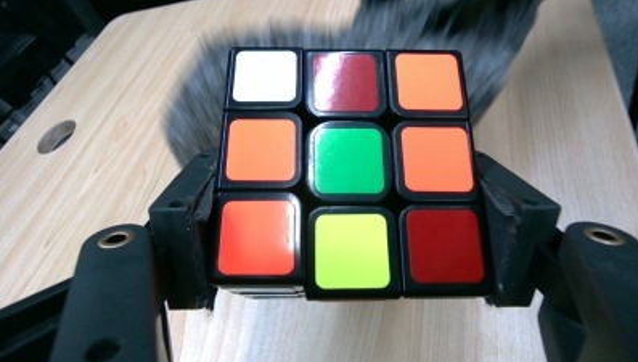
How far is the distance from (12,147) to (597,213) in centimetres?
56.4

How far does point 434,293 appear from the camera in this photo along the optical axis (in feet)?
0.261

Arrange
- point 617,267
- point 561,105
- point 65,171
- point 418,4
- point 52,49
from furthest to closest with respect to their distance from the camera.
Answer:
point 52,49 → point 65,171 → point 561,105 → point 418,4 → point 617,267

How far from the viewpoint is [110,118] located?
1.242 feet

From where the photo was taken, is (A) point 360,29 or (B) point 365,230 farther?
(A) point 360,29

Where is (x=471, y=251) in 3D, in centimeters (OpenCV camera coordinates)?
(3.6, 1.7, 8.3)

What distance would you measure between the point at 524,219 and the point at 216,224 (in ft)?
0.223

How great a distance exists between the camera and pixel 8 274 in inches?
11.27

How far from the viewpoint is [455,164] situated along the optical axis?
0.089m

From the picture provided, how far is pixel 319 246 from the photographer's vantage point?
82mm

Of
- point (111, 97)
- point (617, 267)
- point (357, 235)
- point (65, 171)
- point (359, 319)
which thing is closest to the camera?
point (617, 267)

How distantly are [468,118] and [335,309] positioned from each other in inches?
5.48

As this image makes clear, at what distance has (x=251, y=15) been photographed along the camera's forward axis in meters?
0.420

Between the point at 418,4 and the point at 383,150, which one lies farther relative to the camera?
the point at 418,4

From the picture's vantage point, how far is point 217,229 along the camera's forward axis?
0.271ft

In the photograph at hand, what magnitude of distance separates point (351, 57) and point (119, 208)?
27.1cm

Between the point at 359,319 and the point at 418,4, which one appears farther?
the point at 359,319

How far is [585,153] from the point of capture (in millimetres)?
206

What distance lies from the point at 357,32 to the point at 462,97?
0.201 feet

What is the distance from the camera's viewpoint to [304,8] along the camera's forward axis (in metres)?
0.393

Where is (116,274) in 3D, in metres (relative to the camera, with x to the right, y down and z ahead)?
(-0.036, 0.017, 0.061)

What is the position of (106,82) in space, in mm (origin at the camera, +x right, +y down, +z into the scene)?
(-265, -123, 430)

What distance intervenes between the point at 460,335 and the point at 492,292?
10.8 centimetres
